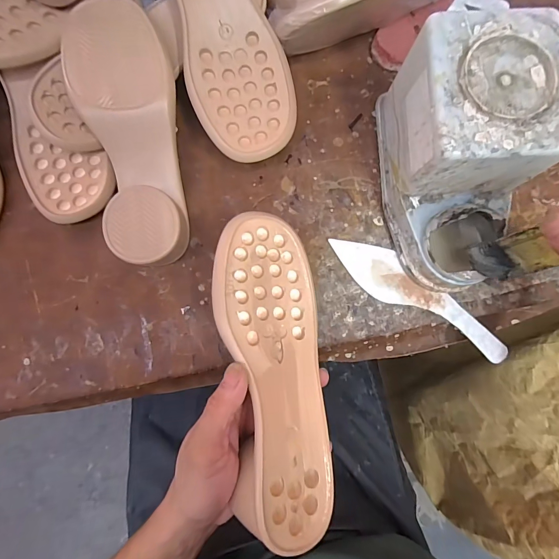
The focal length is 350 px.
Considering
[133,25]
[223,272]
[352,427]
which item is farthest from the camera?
[352,427]

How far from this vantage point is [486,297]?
35.0 centimetres

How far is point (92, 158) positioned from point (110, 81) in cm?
7.9

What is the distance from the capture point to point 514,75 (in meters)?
0.25

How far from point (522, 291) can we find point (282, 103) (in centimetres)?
29.2

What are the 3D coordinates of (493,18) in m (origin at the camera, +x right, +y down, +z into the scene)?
(0.154, -0.188, 0.254)

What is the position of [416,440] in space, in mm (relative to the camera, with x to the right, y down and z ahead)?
(246, 290, 646)

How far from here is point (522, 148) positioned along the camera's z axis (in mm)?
245

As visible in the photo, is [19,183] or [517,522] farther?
[517,522]

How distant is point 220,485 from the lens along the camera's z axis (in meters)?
0.24

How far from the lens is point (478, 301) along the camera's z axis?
0.35 metres

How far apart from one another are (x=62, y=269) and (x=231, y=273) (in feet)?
0.63

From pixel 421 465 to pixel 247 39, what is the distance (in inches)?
27.23

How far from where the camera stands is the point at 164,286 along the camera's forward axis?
1.134ft

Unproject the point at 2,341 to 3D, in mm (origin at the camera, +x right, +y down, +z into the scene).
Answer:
(-269, 60, 337)

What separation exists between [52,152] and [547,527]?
70.3 centimetres

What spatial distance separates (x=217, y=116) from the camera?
31.6cm

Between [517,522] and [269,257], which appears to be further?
[517,522]

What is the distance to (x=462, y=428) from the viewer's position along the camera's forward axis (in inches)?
21.45

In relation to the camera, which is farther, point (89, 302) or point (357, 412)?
point (357, 412)

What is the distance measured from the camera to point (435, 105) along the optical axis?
251 millimetres

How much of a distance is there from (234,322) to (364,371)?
1.043ft

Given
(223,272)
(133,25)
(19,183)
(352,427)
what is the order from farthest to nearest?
(352,427) → (19,183) → (133,25) → (223,272)
